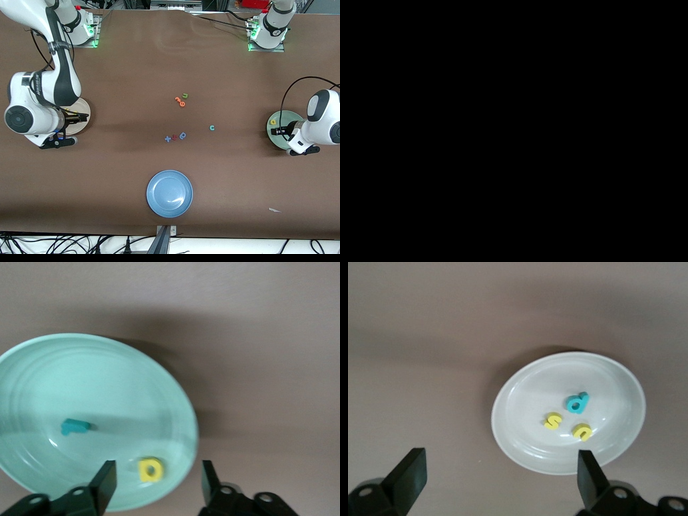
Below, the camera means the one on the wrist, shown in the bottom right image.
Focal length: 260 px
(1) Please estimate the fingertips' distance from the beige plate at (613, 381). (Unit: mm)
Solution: about 210 mm
